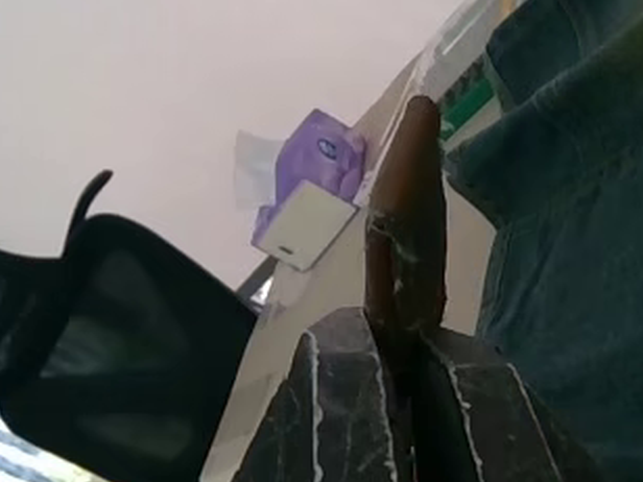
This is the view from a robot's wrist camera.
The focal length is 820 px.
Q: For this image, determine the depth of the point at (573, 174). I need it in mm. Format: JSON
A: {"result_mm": 383}
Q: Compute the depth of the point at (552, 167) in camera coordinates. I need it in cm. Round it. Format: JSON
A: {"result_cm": 40}
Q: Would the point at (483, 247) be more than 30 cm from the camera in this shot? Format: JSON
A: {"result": true}
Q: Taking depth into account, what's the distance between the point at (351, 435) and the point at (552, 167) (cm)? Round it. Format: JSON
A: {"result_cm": 35}
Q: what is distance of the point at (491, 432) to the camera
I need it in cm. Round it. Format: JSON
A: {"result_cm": 7}
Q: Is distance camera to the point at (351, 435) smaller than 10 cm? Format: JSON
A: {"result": true}
